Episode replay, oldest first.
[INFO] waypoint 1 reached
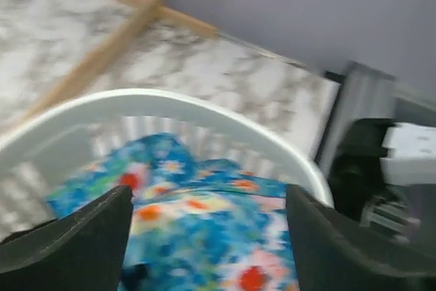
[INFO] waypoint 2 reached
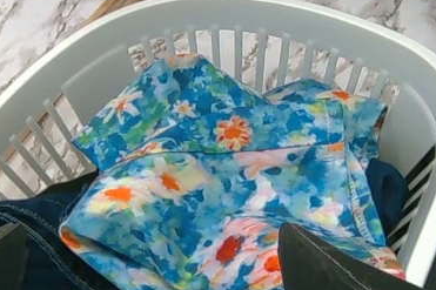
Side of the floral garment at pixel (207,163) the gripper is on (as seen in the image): left
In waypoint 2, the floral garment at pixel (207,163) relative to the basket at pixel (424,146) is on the left.
